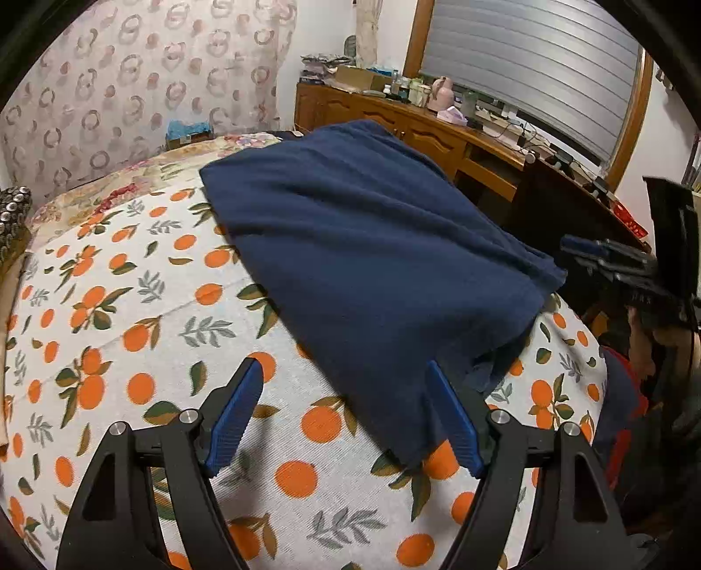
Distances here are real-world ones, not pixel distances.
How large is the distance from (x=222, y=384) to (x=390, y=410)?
96 millimetres

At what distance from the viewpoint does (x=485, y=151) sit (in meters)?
0.99

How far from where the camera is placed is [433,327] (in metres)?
0.16

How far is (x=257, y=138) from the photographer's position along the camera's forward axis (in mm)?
1121

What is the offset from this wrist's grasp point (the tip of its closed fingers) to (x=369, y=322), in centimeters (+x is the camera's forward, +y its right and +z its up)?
(2.9, 1.5, 2.0)

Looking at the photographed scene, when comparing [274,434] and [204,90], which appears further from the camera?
[204,90]

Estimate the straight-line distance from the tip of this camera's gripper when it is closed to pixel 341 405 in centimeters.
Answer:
3.1

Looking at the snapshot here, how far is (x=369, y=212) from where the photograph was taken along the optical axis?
0.725 feet

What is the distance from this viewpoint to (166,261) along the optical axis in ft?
0.62

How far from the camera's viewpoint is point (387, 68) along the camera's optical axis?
53.36 inches

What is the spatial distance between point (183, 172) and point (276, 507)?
42.41 inches

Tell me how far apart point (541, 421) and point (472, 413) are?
0.15 meters

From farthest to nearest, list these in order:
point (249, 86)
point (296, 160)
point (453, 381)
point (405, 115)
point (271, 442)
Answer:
point (249, 86) > point (405, 115) > point (296, 160) > point (271, 442) > point (453, 381)

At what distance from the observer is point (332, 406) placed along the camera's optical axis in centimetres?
14.5

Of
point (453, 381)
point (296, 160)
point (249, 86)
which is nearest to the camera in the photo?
point (453, 381)

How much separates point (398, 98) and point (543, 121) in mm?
885

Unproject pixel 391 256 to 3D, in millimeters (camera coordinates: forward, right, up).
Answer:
(193, 34, 29)

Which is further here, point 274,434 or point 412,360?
point 412,360

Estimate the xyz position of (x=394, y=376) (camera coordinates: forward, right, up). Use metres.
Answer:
(0.145, 0.028, -0.044)

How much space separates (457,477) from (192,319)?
7.64 inches

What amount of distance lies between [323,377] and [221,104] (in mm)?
2013

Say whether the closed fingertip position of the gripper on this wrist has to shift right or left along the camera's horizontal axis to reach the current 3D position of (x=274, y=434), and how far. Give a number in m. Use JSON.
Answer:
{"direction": "left", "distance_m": 0.037}

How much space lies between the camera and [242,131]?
1608 millimetres

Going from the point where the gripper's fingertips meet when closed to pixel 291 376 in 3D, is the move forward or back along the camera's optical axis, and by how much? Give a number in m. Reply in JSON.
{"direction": "forward", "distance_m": 0.022}

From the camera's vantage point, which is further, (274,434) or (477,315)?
(477,315)

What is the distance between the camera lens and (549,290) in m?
0.21

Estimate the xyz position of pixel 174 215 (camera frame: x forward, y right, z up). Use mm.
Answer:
(226, -171, 82)
